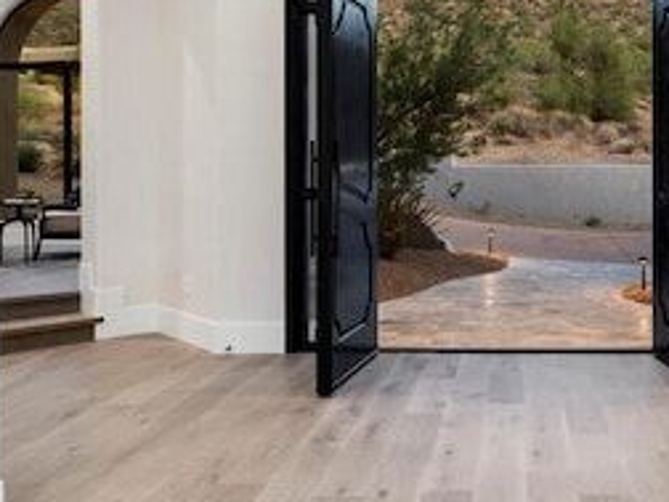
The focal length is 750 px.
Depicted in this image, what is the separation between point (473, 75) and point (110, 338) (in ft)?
17.4

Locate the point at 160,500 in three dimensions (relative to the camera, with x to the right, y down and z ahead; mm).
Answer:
(-502, 774, 2730)

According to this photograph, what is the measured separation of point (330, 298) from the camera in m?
3.59

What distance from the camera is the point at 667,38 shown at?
3.72m

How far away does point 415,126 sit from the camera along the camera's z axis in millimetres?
8591

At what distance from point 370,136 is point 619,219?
31.6ft

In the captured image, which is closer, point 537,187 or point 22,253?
point 22,253

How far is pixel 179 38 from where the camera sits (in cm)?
481

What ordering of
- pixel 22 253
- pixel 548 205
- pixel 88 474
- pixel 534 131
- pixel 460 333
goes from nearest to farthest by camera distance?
1. pixel 88 474
2. pixel 460 333
3. pixel 22 253
4. pixel 548 205
5. pixel 534 131

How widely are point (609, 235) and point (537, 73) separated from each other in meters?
5.77

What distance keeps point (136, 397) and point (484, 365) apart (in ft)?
5.49

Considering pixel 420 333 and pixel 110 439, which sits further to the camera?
pixel 420 333

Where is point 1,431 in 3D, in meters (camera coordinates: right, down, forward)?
(-1.23, 0.67, 3.50)

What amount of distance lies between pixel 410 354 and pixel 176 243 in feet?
5.34

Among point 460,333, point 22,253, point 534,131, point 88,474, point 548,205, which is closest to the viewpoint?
point 88,474

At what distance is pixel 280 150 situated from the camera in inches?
175

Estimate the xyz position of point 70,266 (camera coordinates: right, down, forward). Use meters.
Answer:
(-2.19, 0.08, 7.48)

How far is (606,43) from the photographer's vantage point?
51.6ft

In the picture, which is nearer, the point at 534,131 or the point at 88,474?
the point at 88,474

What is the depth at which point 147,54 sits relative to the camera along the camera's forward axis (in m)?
4.97

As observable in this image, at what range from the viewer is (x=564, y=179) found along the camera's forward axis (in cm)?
1291

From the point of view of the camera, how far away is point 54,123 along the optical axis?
14168mm

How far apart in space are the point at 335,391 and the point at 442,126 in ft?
17.9
